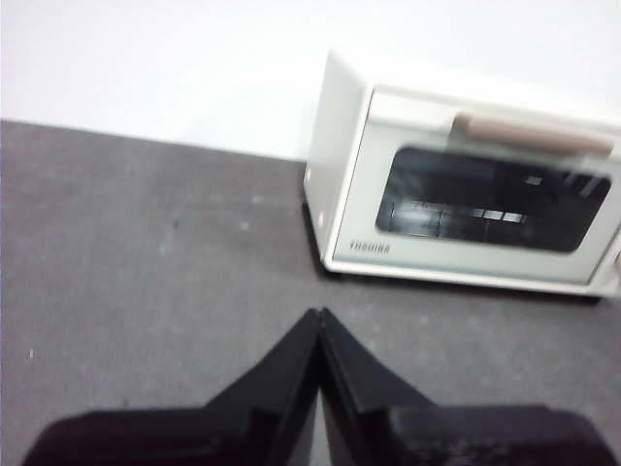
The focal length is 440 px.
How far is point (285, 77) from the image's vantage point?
0.688 meters

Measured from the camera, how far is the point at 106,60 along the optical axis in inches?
25.29

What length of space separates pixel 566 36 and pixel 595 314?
0.462 meters

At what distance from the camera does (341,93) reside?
435mm

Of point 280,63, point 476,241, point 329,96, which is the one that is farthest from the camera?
point 280,63

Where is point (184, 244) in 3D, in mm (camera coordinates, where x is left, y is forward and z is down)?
(140, 465, 11)

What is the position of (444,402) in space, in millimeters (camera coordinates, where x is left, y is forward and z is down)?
(-99, 343, 131)

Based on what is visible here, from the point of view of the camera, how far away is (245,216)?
0.548m

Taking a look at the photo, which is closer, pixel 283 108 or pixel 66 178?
pixel 66 178

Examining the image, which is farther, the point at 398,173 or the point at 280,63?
the point at 280,63

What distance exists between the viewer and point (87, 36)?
62.4 centimetres

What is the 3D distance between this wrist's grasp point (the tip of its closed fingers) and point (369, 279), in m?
0.349

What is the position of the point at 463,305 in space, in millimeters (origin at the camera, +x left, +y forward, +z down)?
(-154, 468, 76)

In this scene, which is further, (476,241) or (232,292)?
(476,241)

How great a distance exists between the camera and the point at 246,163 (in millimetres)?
707

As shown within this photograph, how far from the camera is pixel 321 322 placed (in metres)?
0.118

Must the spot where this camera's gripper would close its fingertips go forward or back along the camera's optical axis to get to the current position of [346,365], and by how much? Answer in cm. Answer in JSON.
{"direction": "back", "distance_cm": 3.9}

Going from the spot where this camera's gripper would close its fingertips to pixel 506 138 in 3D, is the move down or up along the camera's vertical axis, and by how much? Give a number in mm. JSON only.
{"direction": "up", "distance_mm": 104}

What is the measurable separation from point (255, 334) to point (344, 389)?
0.293m

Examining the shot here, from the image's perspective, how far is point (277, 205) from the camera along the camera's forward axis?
0.594 metres

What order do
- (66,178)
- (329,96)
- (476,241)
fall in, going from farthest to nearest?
(66,178)
(329,96)
(476,241)

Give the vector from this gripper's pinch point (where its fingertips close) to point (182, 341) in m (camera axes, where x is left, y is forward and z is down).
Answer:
(0.105, 0.211, 0.057)

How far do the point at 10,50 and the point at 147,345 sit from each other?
0.538m

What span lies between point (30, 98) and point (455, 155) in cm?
62.0

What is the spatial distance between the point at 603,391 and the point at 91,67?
74.0 cm

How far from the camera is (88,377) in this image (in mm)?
299

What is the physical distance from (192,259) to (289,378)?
373 millimetres
